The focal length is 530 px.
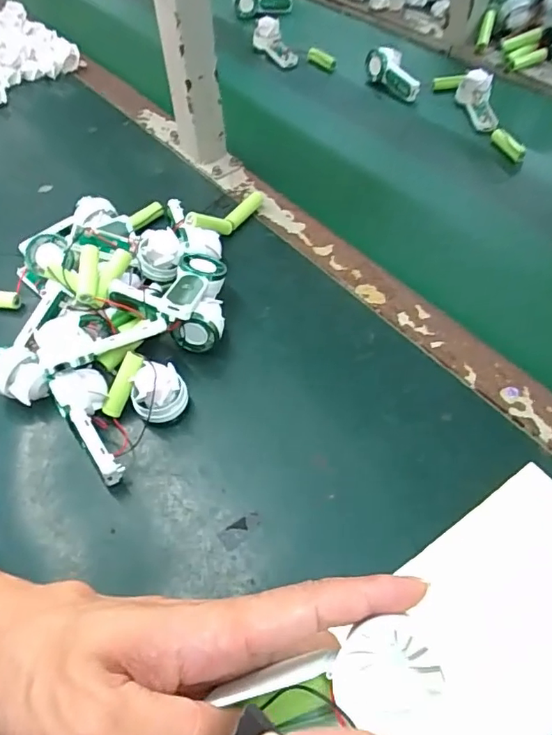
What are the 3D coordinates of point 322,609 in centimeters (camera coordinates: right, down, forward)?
(1.7, 9.0, 19.9)

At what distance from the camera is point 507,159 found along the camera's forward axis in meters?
0.604

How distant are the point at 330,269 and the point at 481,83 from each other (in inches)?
13.92

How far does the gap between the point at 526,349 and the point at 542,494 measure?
270 mm

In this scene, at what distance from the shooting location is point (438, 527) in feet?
1.128

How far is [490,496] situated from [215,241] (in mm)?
320

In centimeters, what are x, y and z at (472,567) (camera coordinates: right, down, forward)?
(12.2, 12.4, 32.9)

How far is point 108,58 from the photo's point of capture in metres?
1.082

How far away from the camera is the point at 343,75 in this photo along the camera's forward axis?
76.9 centimetres

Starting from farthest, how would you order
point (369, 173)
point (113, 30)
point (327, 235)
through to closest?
point (113, 30), point (369, 173), point (327, 235)

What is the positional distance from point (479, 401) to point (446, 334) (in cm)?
6.7

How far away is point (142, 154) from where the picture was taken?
653mm

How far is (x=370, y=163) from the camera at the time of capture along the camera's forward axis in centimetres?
65.6

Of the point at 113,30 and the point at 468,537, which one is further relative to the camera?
the point at 113,30

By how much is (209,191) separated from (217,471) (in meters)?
0.346

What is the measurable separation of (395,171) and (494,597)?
1.595 ft

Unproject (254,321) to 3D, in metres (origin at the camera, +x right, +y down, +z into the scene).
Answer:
(-0.019, -0.039, 0.455)

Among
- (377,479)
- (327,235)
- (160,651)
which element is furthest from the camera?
(327,235)

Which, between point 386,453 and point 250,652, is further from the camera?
point 386,453

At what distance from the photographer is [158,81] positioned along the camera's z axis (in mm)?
992

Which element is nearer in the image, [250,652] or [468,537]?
[250,652]

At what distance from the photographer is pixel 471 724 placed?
0.940ft

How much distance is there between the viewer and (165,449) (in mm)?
394
